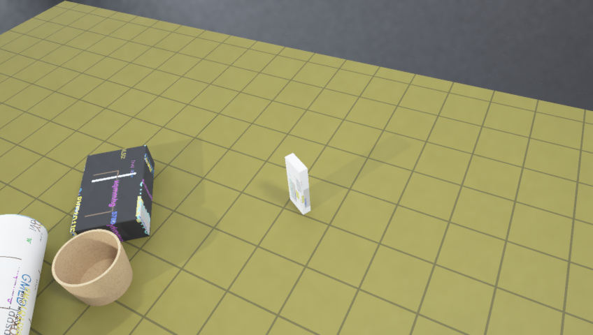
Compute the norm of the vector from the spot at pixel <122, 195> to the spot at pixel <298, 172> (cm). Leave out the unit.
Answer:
17.3
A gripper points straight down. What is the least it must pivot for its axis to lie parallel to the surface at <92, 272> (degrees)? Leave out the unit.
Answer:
90
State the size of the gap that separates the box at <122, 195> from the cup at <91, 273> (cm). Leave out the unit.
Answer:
1.4
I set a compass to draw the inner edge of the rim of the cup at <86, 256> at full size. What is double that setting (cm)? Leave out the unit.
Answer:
5.0
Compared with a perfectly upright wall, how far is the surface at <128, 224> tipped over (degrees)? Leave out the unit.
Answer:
1
